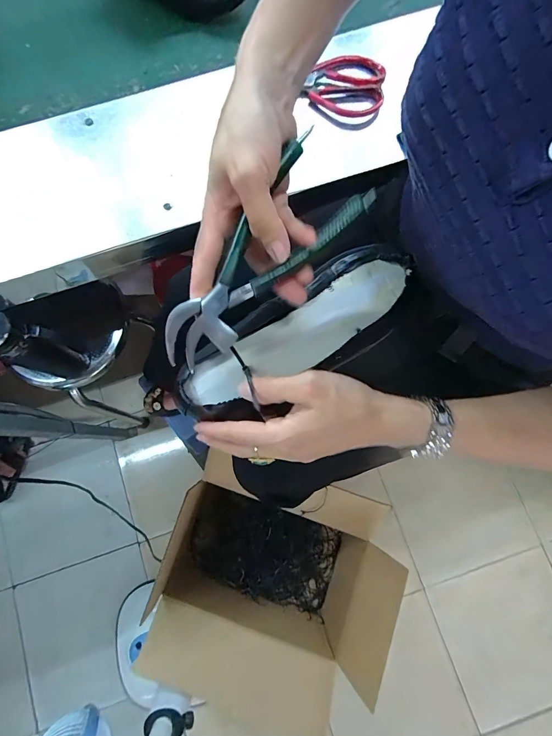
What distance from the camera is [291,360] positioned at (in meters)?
0.297

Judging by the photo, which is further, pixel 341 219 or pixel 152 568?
pixel 152 568

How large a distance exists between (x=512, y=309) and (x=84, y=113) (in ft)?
1.955

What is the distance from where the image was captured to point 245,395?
275mm

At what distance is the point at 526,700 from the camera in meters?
1.101

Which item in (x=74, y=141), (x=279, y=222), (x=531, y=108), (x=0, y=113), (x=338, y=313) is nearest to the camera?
(x=531, y=108)

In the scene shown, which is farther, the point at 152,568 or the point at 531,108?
the point at 152,568

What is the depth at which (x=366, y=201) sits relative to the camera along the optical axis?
269mm

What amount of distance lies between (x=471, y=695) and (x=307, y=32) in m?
1.639

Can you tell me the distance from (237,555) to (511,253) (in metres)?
1.085

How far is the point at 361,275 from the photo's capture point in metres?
0.327

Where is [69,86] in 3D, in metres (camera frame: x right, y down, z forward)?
(-0.356, -0.484, 0.581)

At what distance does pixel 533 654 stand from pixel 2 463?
1781 millimetres

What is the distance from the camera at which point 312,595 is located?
1.066 metres

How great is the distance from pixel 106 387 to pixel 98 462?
0.858 feet

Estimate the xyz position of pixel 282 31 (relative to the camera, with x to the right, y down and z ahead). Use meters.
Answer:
(0.003, -0.227, 0.237)

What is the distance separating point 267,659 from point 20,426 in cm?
93.0

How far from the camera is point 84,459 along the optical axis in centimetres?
115.0

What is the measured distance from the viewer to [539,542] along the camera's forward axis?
1180mm

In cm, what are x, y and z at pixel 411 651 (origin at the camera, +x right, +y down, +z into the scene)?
(45.5, 96.6, 122.4)

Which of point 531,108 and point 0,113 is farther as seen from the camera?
point 0,113

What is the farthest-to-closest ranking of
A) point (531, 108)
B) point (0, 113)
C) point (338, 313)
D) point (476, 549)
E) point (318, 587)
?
point (476, 549) > point (318, 587) > point (0, 113) > point (338, 313) > point (531, 108)

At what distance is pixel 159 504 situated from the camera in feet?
3.752
